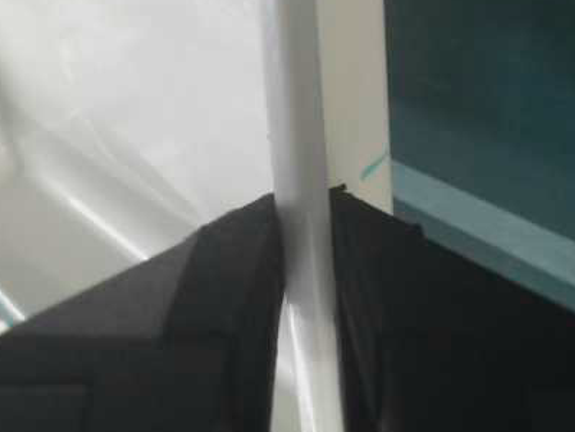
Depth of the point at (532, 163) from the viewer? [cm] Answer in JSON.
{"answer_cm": 22.3}
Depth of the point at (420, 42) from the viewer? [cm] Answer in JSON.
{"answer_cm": 24.0}
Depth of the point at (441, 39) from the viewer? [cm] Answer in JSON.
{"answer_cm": 23.3}
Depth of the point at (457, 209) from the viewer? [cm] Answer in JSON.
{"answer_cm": 25.0}
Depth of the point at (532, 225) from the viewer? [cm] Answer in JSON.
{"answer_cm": 23.0}
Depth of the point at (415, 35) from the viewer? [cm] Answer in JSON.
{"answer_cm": 24.0}
